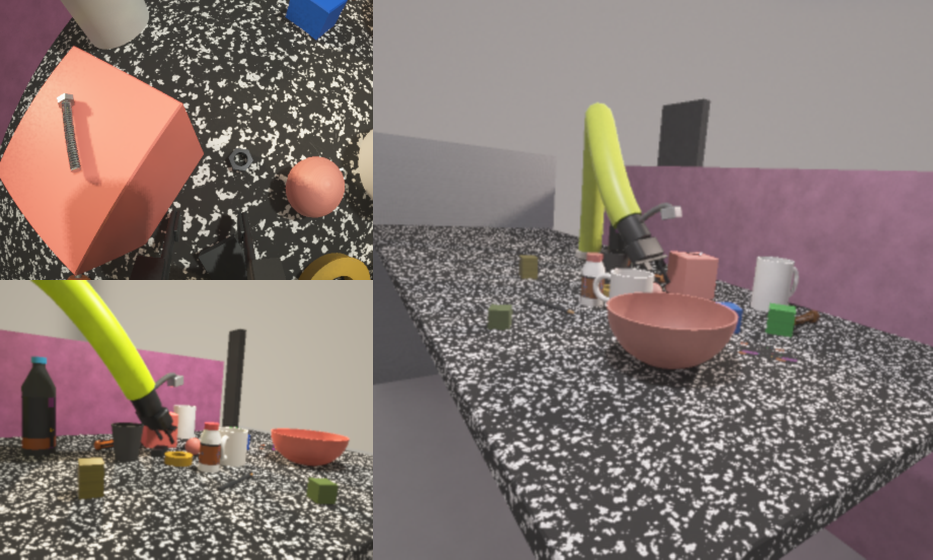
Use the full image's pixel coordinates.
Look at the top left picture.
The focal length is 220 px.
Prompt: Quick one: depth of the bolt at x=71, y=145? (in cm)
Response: 8.3 centimetres.

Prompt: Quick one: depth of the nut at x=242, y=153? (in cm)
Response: 16.4 centimetres.

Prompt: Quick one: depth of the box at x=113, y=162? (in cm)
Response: 8.4 centimetres.

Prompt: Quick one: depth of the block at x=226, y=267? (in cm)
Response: 13.1 centimetres.

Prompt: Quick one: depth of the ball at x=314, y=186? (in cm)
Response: 11.4 centimetres.

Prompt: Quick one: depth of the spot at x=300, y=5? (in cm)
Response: 16.9 centimetres.

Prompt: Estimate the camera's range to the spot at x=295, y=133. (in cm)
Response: 16.5 centimetres.

